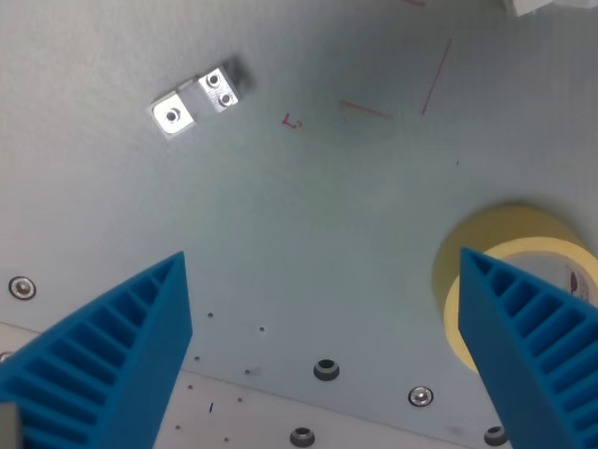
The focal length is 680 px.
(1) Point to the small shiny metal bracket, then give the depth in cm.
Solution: x=194, y=101, 38 cm
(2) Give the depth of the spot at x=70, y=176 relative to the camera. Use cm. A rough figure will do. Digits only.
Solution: 43
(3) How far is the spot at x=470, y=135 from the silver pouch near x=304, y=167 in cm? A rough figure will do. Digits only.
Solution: No silver pouch in this image
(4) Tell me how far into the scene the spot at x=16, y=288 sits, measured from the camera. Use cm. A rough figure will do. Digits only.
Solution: 46
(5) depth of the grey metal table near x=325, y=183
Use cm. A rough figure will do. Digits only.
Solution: 43
